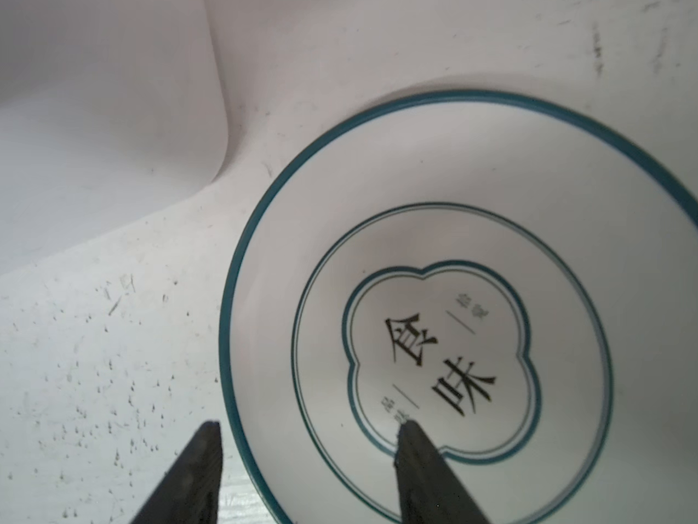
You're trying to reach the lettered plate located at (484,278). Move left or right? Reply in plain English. To reach the lettered plate located at (484,278), the hand has to go right.
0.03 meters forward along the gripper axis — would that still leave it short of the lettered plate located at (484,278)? Yes
